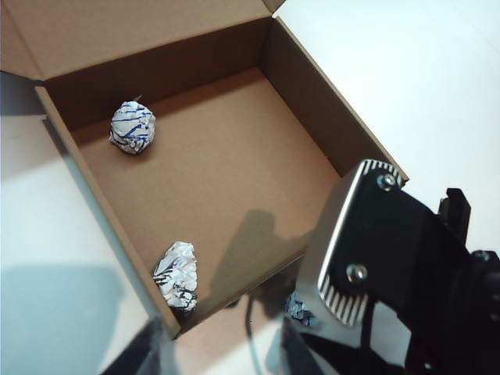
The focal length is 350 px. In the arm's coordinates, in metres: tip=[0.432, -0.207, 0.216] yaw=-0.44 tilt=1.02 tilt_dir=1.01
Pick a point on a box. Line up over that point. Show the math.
Box: at (233, 171)
Spot straight below the gripper: (190, 361)
Gap right in the image ≈ 0.021 m
Gap up in the image ≈ 0.150 m
Image right, in the arm's axes = (cos(yaw), sin(yaw)) = (cos(-0.44), sin(-0.44)) = (0.905, -0.426)
Image up, in the arm's axes = (-sin(yaw), cos(yaw)) = (0.426, 0.905)
Move = gap right · image right + gap up · image up = 0.021 · (0.905, -0.426) + 0.150 · (0.426, 0.905) = (0.083, 0.127) m
Goal = tip + move = (0.432, -0.207) + (0.083, 0.127) = (0.515, -0.080) m
Length of the move = √(0.083² + 0.127²) = 0.152 m
Lined up already (within 0.02 m)? 0.152 ≥ 0.02, so no
